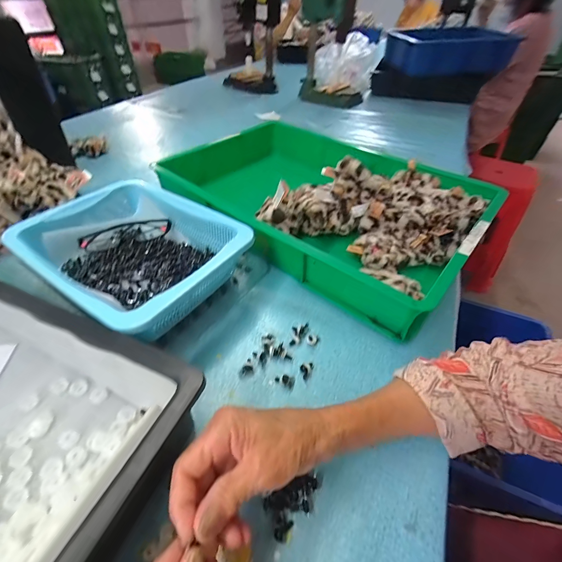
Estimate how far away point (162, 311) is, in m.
0.37
